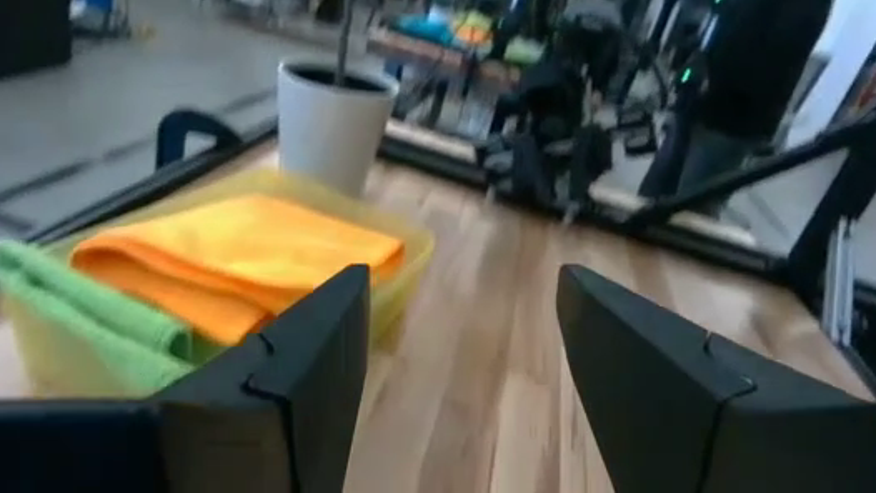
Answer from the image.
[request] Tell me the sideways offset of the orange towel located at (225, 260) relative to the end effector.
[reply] From here, 5.0 in to the left.
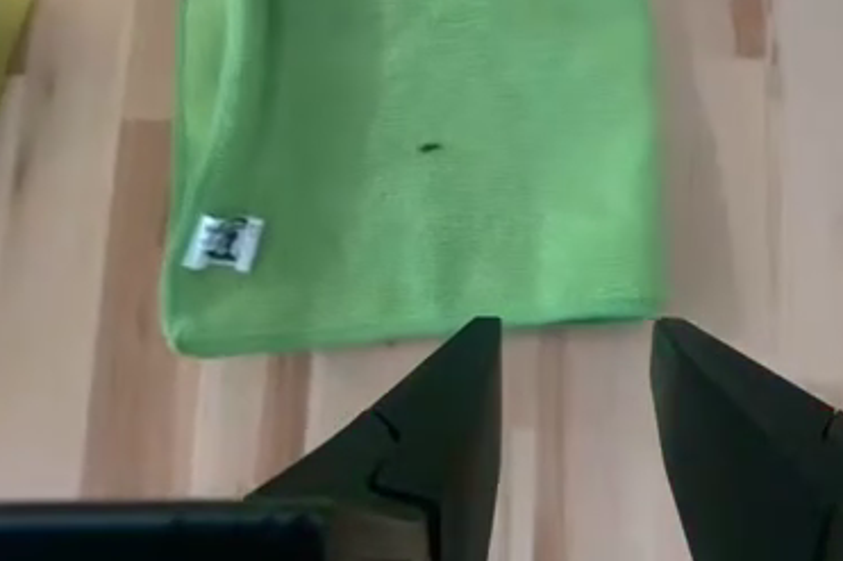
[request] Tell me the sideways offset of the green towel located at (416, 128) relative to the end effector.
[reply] From here, 2.1 in to the left.
